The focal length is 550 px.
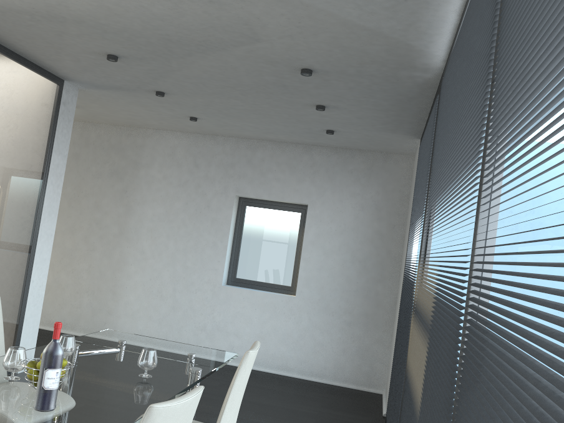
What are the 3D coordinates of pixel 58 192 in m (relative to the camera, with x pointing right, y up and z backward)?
(-2.12, 0.18, -5.20)

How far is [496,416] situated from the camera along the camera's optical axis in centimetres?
101

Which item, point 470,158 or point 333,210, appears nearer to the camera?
point 470,158

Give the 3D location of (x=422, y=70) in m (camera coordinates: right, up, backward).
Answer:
(0.90, 0.90, -3.55)

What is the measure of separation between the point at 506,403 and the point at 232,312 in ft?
19.0

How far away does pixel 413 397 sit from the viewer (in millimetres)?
2631

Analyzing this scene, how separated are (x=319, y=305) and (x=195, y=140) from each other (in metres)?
2.52

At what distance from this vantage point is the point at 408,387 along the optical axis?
2.94 metres

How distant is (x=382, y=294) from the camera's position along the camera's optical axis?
6299 millimetres

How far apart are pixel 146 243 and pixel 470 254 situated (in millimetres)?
5615

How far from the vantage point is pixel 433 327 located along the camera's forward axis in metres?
2.18

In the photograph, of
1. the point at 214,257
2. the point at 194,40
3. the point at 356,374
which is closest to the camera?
the point at 194,40

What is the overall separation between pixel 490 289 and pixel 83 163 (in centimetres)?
667

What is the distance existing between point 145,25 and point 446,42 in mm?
1795

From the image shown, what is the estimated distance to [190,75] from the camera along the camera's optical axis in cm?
434

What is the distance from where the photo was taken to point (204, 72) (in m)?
4.20

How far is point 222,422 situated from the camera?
255cm

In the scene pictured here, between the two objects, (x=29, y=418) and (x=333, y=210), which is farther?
(x=333, y=210)

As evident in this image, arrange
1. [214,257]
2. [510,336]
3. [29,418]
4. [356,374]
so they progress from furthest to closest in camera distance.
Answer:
[214,257] → [356,374] → [29,418] → [510,336]

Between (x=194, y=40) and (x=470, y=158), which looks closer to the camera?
(x=470, y=158)

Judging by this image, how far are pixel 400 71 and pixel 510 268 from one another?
9.10 feet

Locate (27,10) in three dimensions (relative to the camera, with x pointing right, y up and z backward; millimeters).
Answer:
(-1595, 1255, -3411)

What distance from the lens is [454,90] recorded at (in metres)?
2.51
